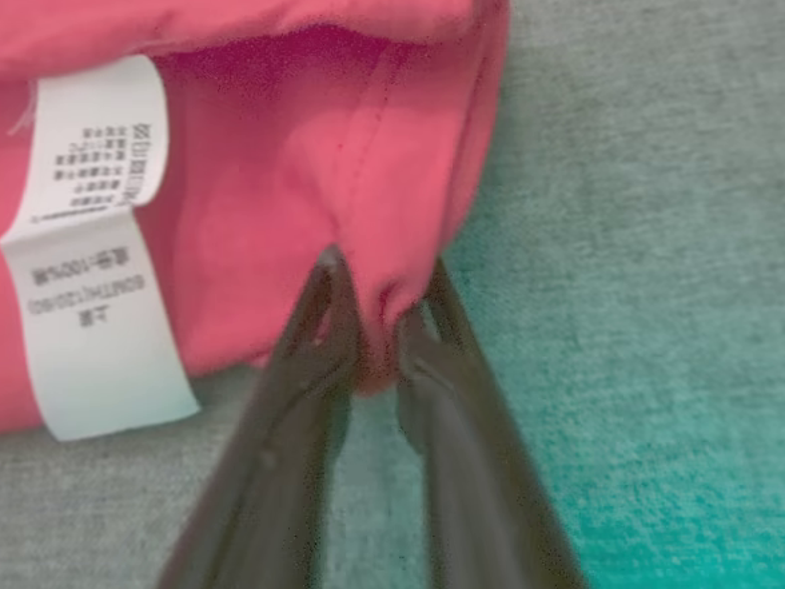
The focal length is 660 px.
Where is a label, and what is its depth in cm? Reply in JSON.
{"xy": [95, 247], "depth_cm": 10.1}
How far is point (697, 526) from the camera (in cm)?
8.4
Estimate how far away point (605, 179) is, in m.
0.105
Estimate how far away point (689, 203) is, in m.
0.101
